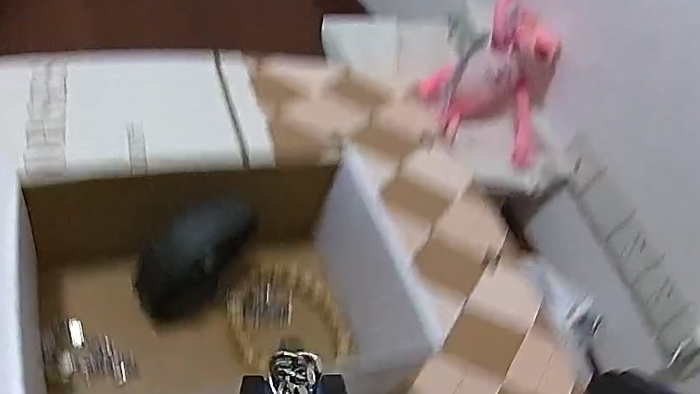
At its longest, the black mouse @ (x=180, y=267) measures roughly 7cm.
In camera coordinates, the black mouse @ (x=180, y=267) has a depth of 25cm.
